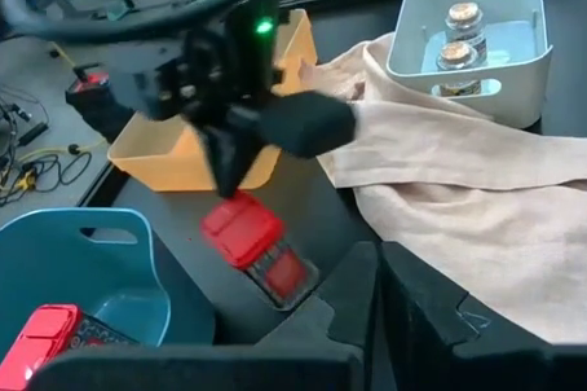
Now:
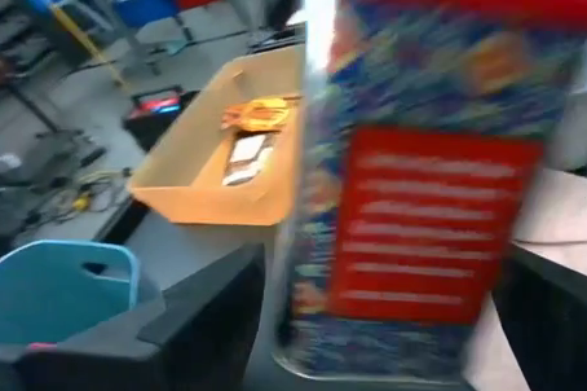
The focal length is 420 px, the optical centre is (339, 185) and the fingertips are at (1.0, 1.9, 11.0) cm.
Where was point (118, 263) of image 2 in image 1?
[124, 226]
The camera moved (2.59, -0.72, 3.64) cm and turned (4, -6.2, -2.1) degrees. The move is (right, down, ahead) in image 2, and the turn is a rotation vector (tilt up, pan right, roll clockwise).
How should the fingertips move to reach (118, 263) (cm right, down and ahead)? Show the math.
In image 1: (124, 226)
Lens distortion: small
With the camera's turn undone = (124, 226) rotated by (-4, 6.2, 2.1) degrees = (175, 246)
Disparity in x = 175 - 118 = 57 px
Pixels from centre = 175 - 339 = -164 px
Depth = (focal length * move right - pixels from centre * move ahead) / disparity = (420 * 2.59 - (-164) * 3.64) / 57 = (1087.8 - (-596.96)) / 57 = 1684.76 / 57 = 29.6 cm
Right of the camera ~ -15.8 cm
Down from the camera ~ 5.6 cm
Offset = (right, down, depth) - fingertips = (-15.8, 5.6, 29.6) - (1.0, 1.9, 11.0) = (-16.8, 3.7, 18.6) cm
Would closing now pinch that exact spot? no
